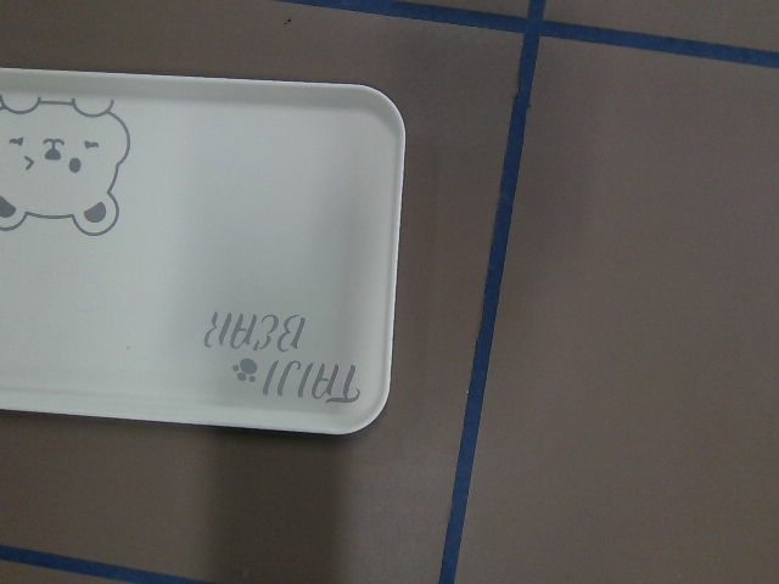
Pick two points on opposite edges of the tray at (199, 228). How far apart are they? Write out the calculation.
True size ≈ 22.5 cm
Edge pixels: (187, 422), (203, 78)
Size in the image = √((203 - 187)² + (422 - 78)²) = 344 px
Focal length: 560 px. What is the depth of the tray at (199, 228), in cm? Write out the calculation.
Distance from the camera = focal length × true size / size in the image = 560 × 22.5 / 344 = 36.6 cm
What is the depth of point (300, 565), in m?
0.370
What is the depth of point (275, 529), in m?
0.371
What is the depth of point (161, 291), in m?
0.371
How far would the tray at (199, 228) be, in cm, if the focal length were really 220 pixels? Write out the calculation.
Distance from the camera = focal length × true size / size in the image = 220 × 22.5 / 344 = 14.4 cm
